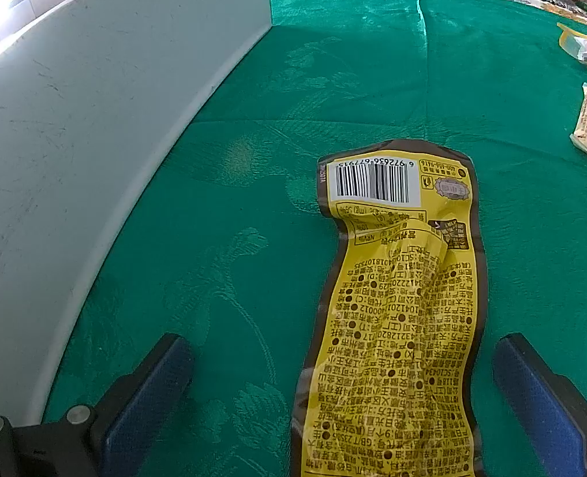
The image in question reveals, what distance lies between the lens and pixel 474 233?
0.13 meters

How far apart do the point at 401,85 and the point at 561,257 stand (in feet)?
0.48

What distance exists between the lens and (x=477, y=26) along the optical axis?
0.885ft

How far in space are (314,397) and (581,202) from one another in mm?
161

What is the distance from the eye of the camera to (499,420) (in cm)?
9.3

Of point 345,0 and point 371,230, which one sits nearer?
point 371,230

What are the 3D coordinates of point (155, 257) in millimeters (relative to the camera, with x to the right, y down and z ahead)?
(-61, 9, 149)

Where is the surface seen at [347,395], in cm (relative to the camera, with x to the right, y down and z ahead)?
(1.5, 4.6, 9.7)

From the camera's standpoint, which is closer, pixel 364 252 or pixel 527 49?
pixel 364 252

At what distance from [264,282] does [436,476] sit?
0.09 m

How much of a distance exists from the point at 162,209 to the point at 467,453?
0.16 meters

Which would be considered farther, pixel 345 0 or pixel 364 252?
pixel 345 0

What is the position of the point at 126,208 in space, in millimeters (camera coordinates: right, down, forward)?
(-84, -15, 165)

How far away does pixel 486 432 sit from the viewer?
0.09 meters

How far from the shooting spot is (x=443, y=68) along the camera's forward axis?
0.22 meters

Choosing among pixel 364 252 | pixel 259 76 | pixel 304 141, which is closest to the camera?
pixel 364 252

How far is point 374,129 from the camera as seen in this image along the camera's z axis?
18.2 cm

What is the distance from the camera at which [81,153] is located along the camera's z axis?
13.2cm

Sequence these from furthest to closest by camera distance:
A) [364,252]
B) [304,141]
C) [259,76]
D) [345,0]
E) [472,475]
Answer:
[345,0] > [259,76] > [304,141] > [364,252] > [472,475]

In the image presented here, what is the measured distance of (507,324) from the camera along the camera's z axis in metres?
0.11

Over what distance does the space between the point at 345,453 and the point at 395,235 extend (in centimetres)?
7.7

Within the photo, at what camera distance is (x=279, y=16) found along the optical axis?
30.3cm

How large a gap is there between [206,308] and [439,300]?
0.280ft
